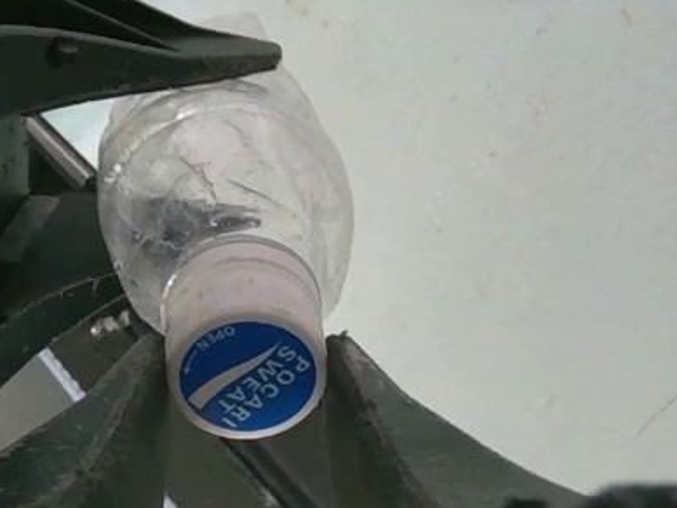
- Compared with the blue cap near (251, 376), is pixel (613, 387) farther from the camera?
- Yes
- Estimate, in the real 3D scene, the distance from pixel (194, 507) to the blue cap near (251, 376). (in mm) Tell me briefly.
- Pixel (194, 507) and the blue cap near (251, 376) sit about 360 mm from each other.
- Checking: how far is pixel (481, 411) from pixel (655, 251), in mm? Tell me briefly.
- Between pixel (481, 411) and pixel (655, 251), the distance is 111 mm.
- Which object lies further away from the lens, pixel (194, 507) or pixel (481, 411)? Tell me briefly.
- Looking at pixel (194, 507) and pixel (481, 411), the one further back is pixel (194, 507).
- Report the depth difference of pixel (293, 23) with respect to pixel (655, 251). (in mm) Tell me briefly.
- The front-to-back separation from pixel (655, 251) back to pixel (293, 23) is 85 mm.
